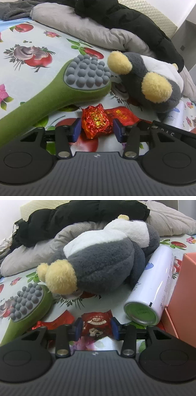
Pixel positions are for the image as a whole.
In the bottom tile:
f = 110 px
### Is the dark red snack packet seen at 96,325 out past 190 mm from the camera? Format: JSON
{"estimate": false}

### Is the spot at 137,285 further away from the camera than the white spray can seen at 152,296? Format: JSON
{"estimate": true}

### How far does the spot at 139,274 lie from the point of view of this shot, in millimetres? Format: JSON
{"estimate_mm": 199}

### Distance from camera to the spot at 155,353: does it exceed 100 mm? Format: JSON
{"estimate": false}

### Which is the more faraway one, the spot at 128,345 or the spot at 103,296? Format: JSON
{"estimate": "spot at 103,296"}

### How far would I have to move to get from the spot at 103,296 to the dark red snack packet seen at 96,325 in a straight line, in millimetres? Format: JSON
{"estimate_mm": 90}

